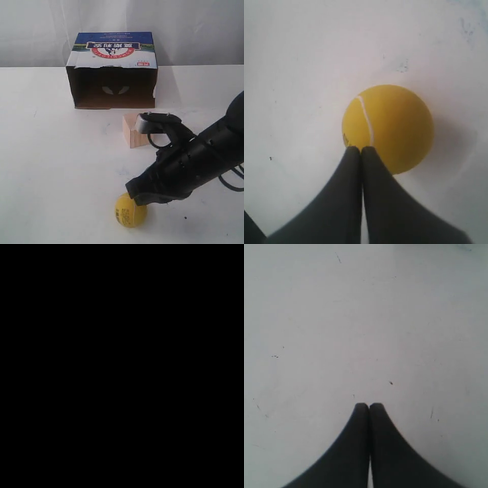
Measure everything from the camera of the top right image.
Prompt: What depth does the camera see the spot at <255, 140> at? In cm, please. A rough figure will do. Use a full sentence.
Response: Relative to the camera, the spot at <255, 140> sits at a depth of 27 cm.

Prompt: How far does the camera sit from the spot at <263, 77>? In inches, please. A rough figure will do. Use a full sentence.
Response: The estimated depth of the spot at <263, 77> from the camera is 10 in.

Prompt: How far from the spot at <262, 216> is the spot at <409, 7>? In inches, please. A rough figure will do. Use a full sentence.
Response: Taking depth into account, the spot at <409, 7> and the spot at <262, 216> are 10 in apart.

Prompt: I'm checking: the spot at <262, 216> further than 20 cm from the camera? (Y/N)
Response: Y.

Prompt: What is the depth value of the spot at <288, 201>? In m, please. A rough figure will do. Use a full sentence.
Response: The spot at <288, 201> lies at roughly 0.25 m from the camera.

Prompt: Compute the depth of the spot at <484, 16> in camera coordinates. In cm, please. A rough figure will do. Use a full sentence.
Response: In camera coordinates, the spot at <484, 16> has a depth of 18 cm.

